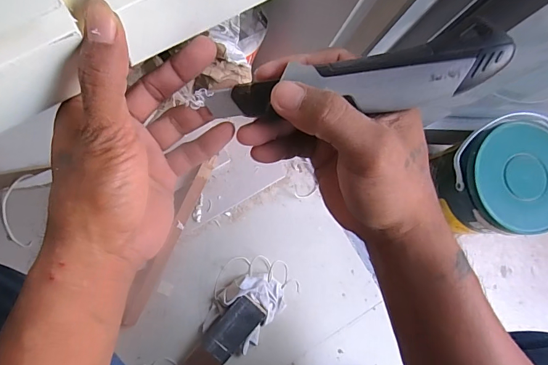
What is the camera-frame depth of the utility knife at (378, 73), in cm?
21.6
